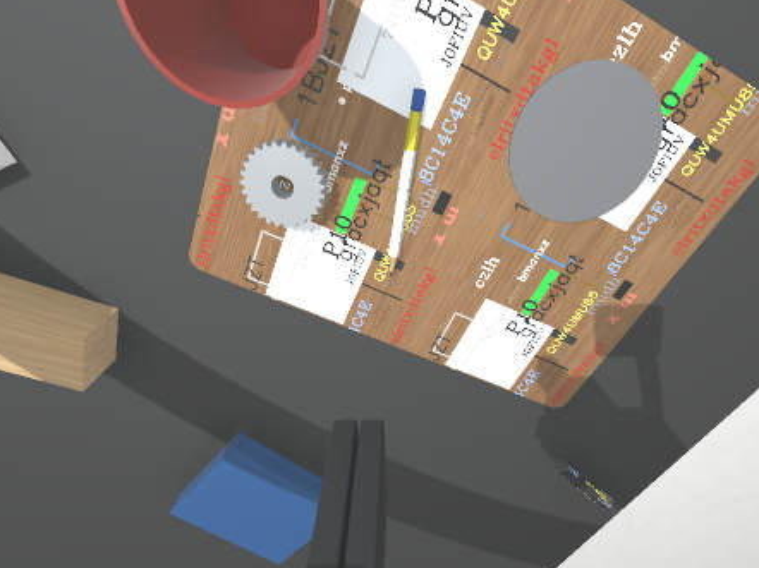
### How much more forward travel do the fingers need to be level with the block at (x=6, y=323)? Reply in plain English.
Ignoring sideways offset, the block at (x=6, y=323) is ahead of the fingertips along the gripper's axis by 216 mm.

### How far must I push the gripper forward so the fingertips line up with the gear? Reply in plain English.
Looking down the gripper's axis, the fingertips are behind the gear by 243 mm.

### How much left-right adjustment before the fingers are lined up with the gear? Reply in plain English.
The left/right gap between the gripper fingers and the gear measures 81 mm left.

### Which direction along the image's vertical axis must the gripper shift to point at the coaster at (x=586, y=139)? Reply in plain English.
To be aimed dead at the coaster, I should move in my camera view up.

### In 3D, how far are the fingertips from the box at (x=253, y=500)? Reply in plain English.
Straight-line range from the fingertips to the box at (x=253, y=500): 416 mm.

